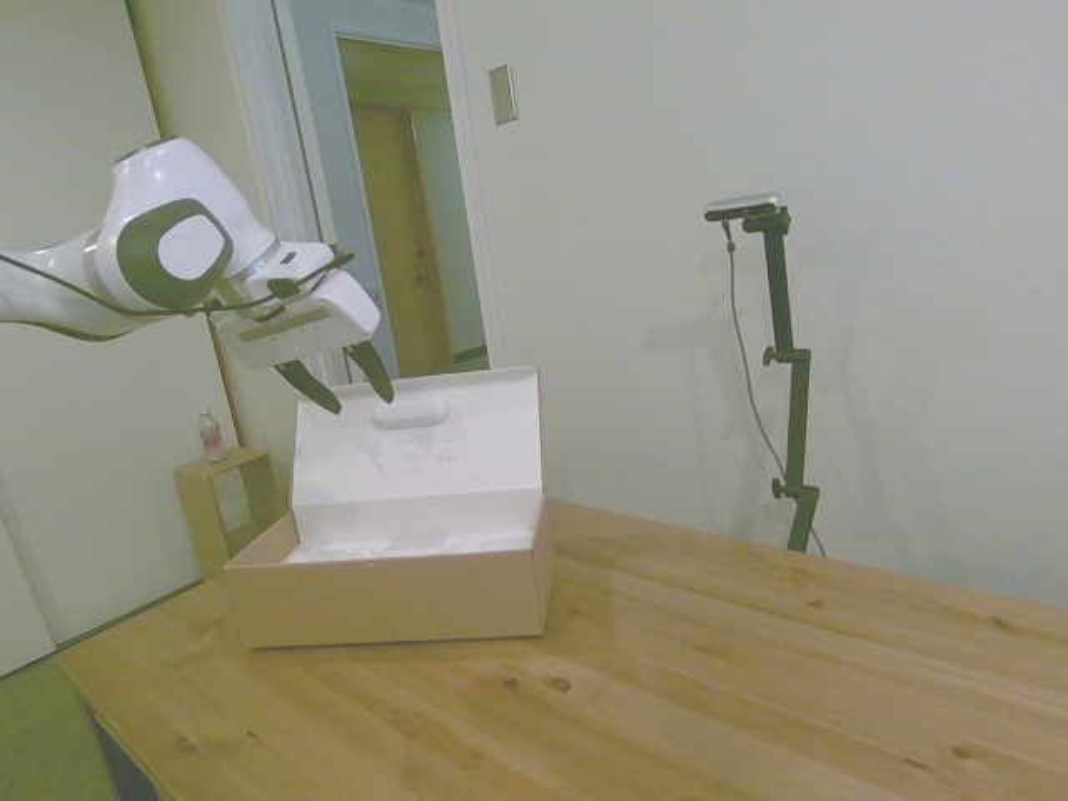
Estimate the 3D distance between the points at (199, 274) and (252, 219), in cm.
11.0
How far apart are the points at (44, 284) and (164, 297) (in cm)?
12.0
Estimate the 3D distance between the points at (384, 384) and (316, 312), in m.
0.122
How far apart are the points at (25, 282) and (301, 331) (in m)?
0.241
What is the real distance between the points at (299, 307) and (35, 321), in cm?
22.9
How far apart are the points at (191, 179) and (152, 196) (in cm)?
4.3
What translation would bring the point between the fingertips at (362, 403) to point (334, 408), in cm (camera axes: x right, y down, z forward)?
-3.9, 0.6, 1.2
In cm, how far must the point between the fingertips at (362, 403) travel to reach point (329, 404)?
4.4
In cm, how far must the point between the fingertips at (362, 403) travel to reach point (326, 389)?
5.0
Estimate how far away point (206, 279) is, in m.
0.593
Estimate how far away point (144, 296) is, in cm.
56.5
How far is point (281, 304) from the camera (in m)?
0.700
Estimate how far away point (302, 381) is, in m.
0.795
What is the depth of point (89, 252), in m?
0.565
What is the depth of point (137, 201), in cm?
57.2
